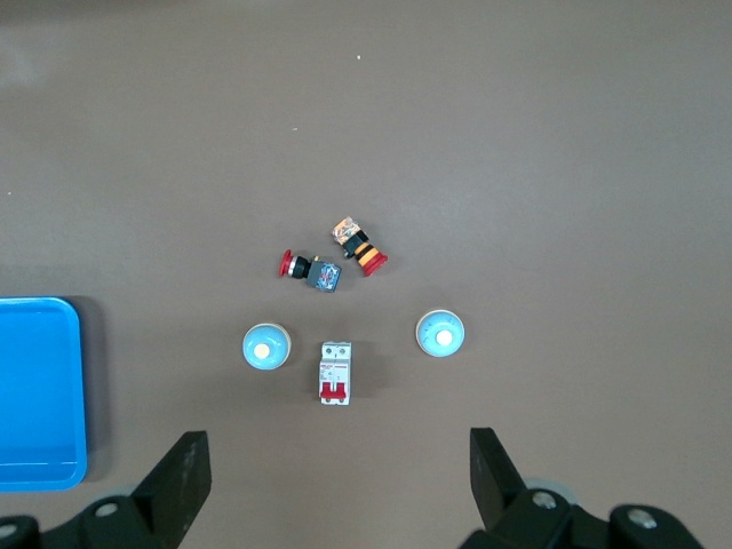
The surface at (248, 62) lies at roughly 59cm from the camera.
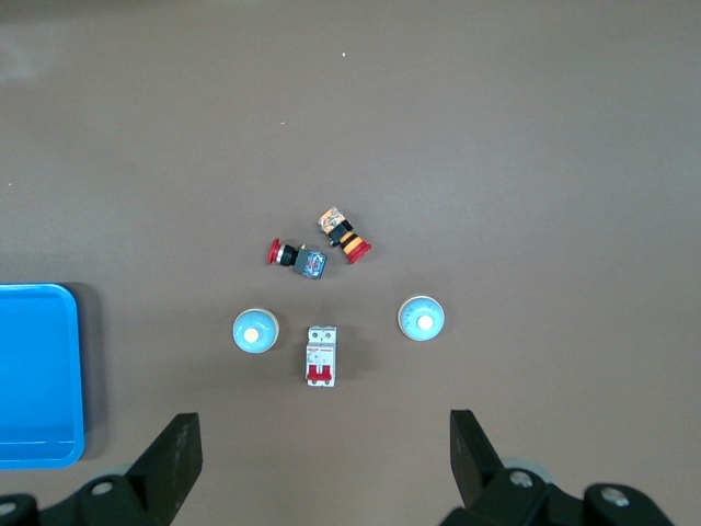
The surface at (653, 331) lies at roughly 60cm from the camera.
